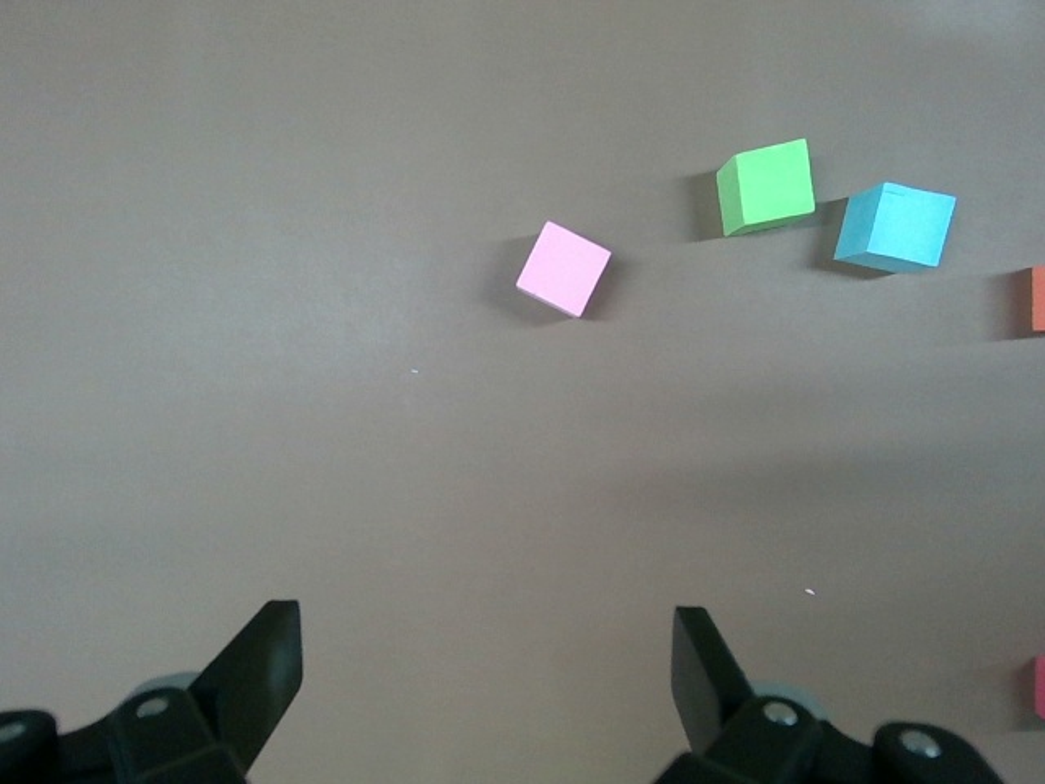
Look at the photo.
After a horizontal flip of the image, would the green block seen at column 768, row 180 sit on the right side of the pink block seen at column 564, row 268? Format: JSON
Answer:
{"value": "no"}
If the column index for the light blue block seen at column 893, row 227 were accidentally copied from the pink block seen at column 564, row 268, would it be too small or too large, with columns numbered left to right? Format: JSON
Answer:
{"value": "too small"}
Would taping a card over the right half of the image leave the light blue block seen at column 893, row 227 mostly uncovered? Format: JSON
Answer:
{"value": "no"}
